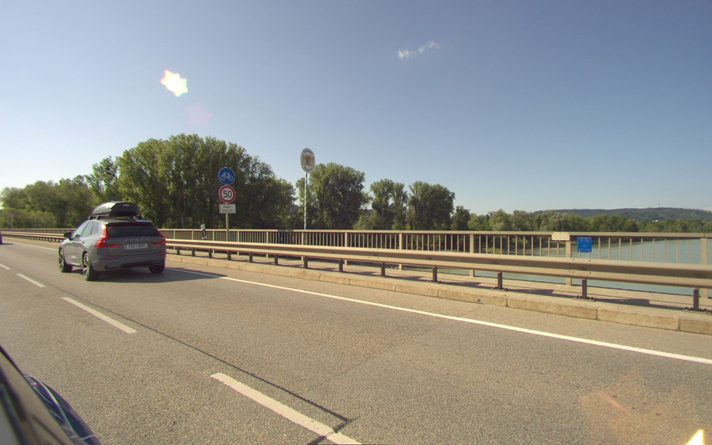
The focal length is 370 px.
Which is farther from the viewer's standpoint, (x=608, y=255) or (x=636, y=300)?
(x=608, y=255)

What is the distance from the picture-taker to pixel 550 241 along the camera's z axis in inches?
283

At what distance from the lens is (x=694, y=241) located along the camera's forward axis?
5882 mm

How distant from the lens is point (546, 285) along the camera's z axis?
700 centimetres

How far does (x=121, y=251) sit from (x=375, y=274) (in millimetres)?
6442

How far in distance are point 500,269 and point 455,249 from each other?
6.38 ft

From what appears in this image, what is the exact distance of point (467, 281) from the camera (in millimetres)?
7605

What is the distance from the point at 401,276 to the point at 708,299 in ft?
16.7

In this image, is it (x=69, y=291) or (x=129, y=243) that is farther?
(x=129, y=243)

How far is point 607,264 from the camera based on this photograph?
537cm

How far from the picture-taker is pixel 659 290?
6.21m

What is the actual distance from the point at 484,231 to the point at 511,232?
0.57m

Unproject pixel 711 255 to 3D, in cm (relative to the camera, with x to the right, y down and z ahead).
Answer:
(553, 51, 567)

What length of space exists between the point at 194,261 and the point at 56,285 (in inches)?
176

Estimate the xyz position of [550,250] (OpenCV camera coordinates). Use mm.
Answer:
(3903, 561, 7221)

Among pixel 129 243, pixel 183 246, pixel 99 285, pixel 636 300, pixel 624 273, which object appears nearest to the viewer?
pixel 624 273

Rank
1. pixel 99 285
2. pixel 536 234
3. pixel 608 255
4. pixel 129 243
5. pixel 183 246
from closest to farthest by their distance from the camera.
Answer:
pixel 608 255
pixel 536 234
pixel 99 285
pixel 129 243
pixel 183 246

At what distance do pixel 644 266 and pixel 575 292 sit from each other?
1448mm

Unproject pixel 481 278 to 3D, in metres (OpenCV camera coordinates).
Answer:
(2.80, 1.18, 7.87)

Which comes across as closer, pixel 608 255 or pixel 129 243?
pixel 608 255

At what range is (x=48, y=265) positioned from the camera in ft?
44.6

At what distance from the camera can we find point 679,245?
19.6 ft

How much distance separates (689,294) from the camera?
19.4 ft
